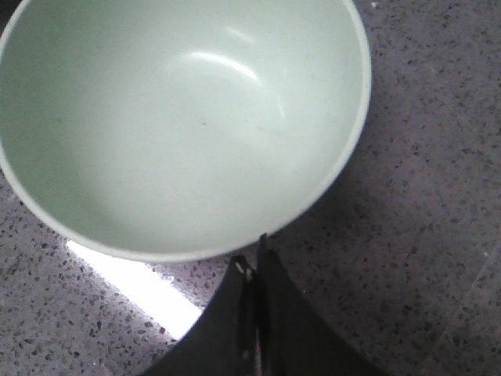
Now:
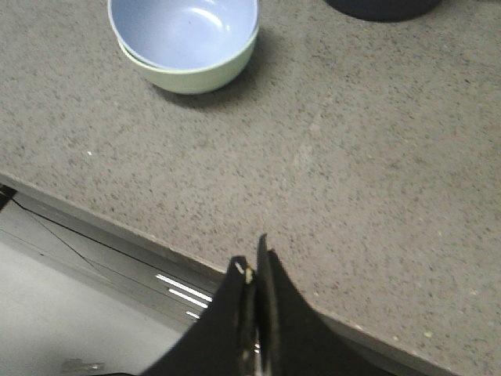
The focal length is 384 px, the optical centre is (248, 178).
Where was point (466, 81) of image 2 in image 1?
out of view
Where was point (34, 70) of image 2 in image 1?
out of view
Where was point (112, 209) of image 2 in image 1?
out of view
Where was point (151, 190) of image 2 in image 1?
out of view
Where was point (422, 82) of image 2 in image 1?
out of view
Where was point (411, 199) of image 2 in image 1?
out of view
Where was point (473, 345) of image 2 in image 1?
out of view
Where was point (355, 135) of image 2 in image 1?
out of view
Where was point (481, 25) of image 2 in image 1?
out of view
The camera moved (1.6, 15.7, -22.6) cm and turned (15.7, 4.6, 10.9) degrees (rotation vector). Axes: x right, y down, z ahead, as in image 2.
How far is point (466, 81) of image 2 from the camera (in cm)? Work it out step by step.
Same point in image 1: out of view, so can't triangulate
Estimated depth: about 38.3 cm
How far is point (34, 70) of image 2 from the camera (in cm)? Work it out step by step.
Same point in image 1: out of view, so can't triangulate
Estimated depth: about 42.1 cm
